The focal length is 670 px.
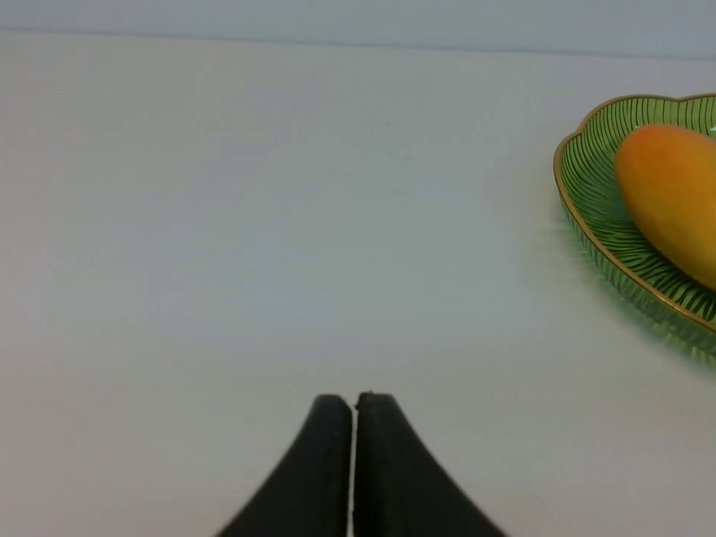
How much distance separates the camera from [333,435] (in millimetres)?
97

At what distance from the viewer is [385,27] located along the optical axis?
0.548 m

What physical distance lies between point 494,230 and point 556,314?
67mm

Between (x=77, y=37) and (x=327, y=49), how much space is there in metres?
0.196

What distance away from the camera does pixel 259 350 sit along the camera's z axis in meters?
0.309

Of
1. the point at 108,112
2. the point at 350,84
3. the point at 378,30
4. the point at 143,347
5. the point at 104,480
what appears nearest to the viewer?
the point at 104,480

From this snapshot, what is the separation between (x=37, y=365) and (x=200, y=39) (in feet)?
1.100

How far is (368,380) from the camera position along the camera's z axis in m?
0.302

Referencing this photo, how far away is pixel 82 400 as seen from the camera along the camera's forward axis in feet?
0.922

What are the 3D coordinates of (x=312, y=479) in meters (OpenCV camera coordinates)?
(-0.006, 0.027, 0.084)

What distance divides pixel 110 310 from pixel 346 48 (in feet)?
1.056

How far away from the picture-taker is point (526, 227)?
0.394 meters

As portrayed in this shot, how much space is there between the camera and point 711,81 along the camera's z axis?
1.811 ft

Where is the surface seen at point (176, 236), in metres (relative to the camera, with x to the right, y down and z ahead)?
(-0.098, -0.017, 0.362)

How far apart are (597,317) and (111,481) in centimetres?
23.9

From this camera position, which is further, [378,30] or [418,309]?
[378,30]

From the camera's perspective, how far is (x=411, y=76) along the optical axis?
1.710ft

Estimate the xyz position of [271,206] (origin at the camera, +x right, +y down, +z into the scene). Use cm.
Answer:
(-5.0, -3.6, 38.9)

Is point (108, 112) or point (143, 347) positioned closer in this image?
point (143, 347)

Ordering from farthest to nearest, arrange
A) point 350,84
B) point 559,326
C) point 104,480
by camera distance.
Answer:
point 350,84, point 559,326, point 104,480

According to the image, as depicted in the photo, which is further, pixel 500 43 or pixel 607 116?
pixel 500 43

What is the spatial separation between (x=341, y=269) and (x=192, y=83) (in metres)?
0.217

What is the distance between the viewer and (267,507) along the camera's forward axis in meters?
0.078
